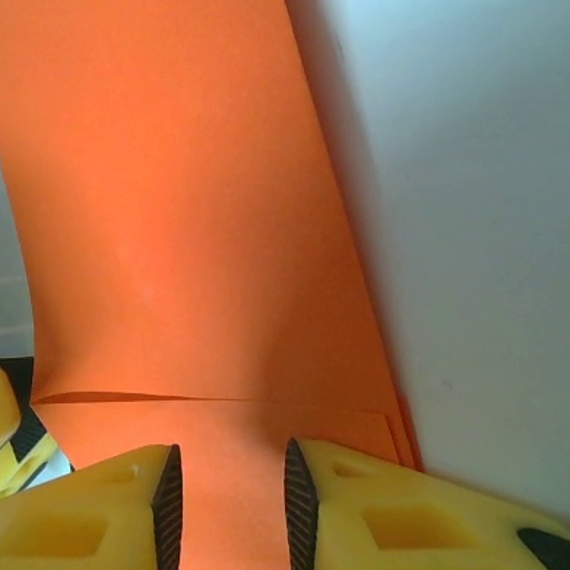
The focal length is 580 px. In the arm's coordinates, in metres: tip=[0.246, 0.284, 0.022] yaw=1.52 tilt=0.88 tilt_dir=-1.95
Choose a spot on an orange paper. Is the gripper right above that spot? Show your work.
Orange paper: at (124, 29)
Where the gripper would land: (266, 456)
Offset right in the picture ≈ -0.029 m
Offset up in the picture ≈ 0.072 m
Picture right, in the arm's axes = (cos(yaw), sin(yaw)) = (cos(1.52), sin(1.52)) = (0.051, 0.999)
Picture up, in the arm's axes = (-sin(yaw), cos(yaw)) = (-0.999, 0.051)
Move = offset right × picture right + offset up × picture up = -0.029 × (0.051, 0.999) + 0.072 × (-0.999, 0.051) = (-0.073, -0.025) m
Goal = tip + move = (0.246, 0.284) + (-0.073, -0.025) = (0.173, 0.259) m
Length of the move = √((-0.073)² + (-0.025)²) = 0.077 m
Lined up (within 0.02 m)? 0.077 ≥ 0.02, so no
